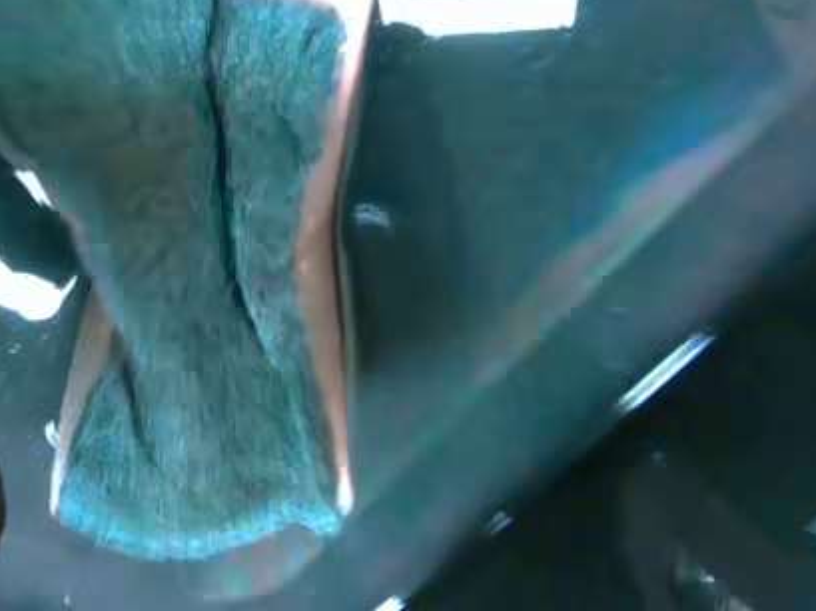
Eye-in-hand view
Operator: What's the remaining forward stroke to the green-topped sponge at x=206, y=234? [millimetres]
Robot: About 15mm.
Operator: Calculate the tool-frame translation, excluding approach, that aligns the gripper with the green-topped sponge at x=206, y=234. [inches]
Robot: Shift 0.6in left and 1.3in up.
